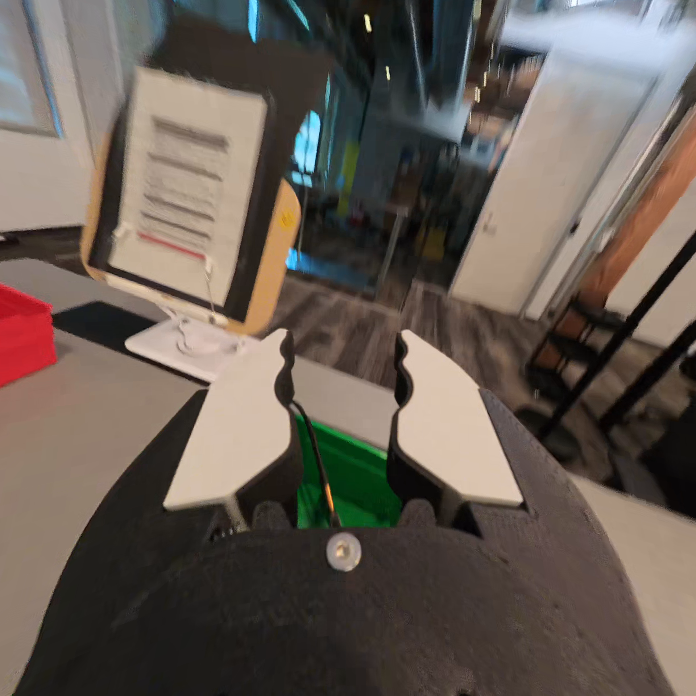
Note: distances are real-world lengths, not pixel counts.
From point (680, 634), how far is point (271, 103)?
0.89m

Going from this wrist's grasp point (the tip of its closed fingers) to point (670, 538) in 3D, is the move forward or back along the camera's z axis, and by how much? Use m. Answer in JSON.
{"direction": "forward", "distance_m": 0.374}

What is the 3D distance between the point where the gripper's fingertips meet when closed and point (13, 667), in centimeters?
36.6

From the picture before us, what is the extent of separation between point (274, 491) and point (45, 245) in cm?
351.1

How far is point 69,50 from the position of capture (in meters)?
2.35

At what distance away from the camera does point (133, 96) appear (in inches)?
16.59

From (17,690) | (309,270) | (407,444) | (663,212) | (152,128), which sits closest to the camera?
(17,690)

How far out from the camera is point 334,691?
1.45 inches

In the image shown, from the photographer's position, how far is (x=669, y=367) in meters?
1.72

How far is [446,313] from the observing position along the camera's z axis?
3.29 metres

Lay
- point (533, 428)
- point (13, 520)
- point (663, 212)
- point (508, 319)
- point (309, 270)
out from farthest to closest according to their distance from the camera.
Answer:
point (508, 319) > point (309, 270) > point (663, 212) > point (533, 428) > point (13, 520)

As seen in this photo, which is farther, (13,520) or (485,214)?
(485,214)

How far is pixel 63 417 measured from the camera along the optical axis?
0.40 metres

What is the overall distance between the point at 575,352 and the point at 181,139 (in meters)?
2.39

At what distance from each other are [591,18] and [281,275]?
4.08 metres

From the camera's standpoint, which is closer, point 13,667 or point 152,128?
point 13,667

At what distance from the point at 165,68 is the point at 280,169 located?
251 millimetres

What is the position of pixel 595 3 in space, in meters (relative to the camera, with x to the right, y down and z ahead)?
(1.847, -2.572, 2.180)

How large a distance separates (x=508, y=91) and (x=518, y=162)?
2.125 feet

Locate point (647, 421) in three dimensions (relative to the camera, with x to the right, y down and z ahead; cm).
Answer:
(223.4, 55.0, 217.7)

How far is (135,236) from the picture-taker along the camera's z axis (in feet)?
1.50

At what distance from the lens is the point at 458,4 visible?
3.19 m

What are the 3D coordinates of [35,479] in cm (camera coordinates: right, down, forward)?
(-35.5, 15.0, 33.1)

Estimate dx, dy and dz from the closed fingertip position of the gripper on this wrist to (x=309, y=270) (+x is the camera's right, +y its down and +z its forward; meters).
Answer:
(-0.443, -0.888, 3.216)

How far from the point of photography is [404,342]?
11.6 centimetres

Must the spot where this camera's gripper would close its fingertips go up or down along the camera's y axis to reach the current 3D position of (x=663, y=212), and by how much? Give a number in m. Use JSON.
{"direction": "up", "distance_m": 0.917}

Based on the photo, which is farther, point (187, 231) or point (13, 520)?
point (187, 231)
